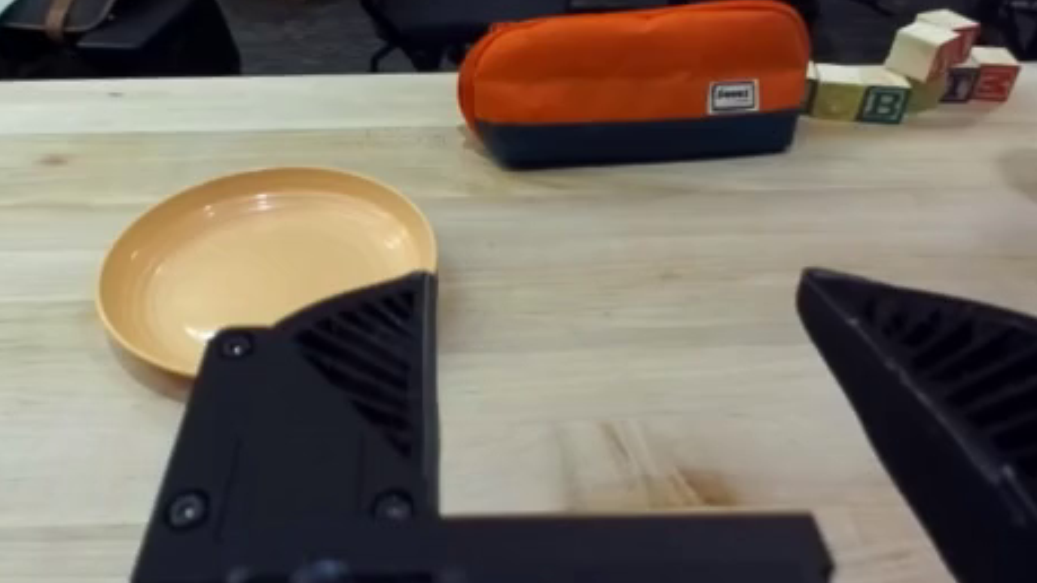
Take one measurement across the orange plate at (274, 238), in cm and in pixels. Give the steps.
True span ~ 17.6 cm
Opposite edges: (102, 321), (395, 192)
Span in pixels = sqrt((395 - 102)**2 + (321 - 192)**2) = 320 px
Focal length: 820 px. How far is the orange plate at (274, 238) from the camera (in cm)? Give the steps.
Depth = focal length * true span / span in pixels = 820 * 17.6 / 320 = 45.1 cm
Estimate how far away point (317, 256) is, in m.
0.475
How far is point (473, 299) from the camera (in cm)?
44.4
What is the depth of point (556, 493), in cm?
34.6
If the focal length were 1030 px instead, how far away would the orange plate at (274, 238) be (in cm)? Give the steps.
Depth = focal length * true span / span in pixels = 1030 * 17.6 / 320 = 56.6 cm
